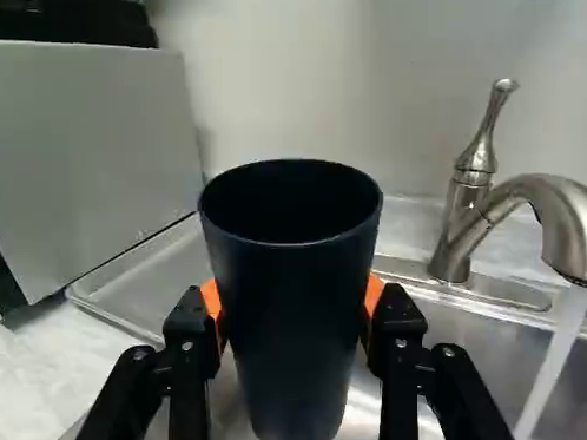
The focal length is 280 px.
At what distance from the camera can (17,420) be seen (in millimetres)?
248

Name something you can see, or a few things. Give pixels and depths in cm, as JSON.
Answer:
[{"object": "dark cup", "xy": [292, 341], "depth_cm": 11.1}, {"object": "faucet", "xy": [581, 229], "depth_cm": 17.9}, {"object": "tray", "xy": [133, 282], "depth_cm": 42.8}]

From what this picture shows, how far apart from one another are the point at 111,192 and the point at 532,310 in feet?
2.031

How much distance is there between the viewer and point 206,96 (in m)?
0.583

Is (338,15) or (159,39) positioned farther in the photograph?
(159,39)

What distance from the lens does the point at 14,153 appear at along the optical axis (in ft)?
0.994

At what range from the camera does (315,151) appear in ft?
1.777

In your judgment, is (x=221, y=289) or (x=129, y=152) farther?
(x=129, y=152)

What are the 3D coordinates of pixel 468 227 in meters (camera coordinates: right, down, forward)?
(0.216, 0.009, 0.349)

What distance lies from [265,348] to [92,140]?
403 millimetres

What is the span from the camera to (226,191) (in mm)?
145

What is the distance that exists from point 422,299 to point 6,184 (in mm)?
536

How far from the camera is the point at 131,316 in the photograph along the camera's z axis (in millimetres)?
356

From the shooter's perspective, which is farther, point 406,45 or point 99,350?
point 406,45

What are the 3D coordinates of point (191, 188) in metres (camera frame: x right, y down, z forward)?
(-0.208, -0.064, 0.573)

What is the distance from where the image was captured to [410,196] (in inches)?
19.58

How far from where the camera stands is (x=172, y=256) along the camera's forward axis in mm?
499

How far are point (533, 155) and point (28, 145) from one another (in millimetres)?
661
